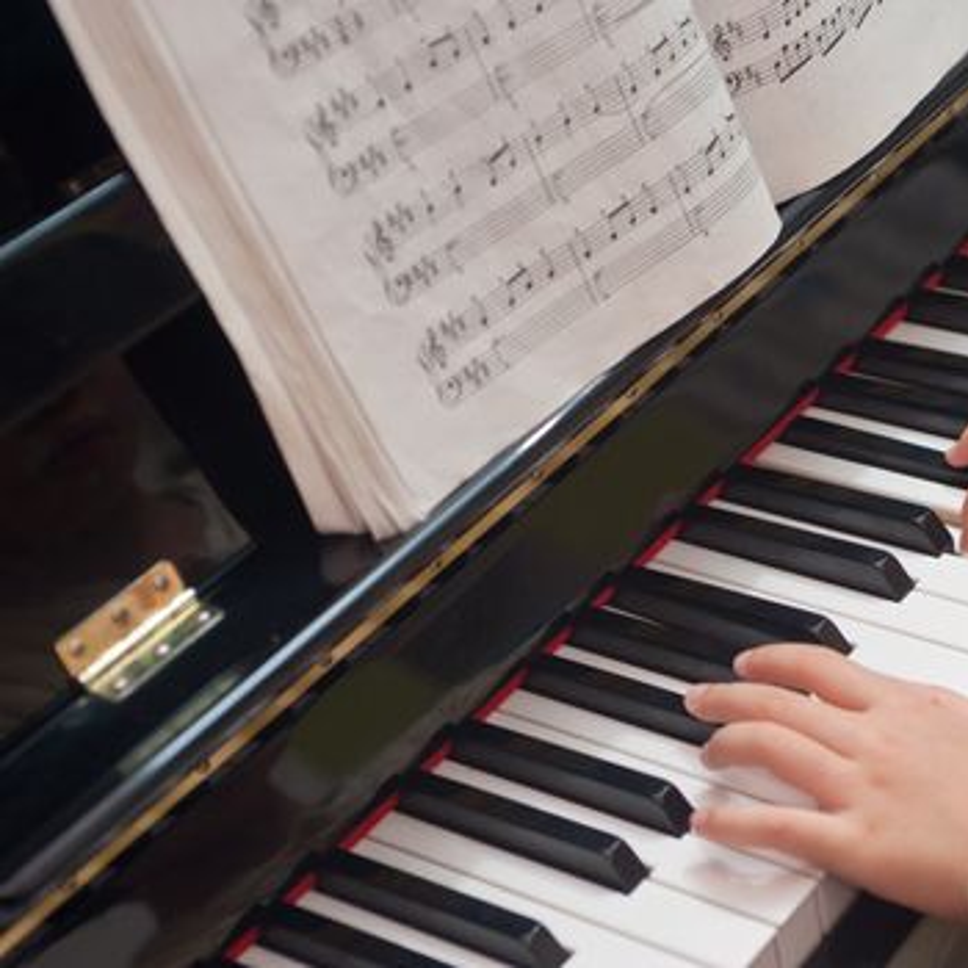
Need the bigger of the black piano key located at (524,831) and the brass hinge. the black piano key
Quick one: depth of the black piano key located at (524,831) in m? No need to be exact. I'd say 1.00 m.
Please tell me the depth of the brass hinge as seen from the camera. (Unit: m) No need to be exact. Maybe 0.96 m.
